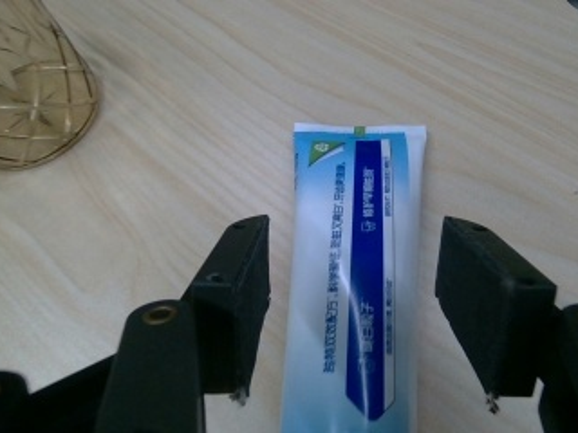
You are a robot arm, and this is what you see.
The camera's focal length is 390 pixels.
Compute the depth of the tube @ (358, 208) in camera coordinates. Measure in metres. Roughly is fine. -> Approximately 0.14 meters.
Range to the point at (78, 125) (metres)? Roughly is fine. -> Approximately 0.19 meters.
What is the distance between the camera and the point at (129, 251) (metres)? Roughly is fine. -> Approximately 0.17 meters.
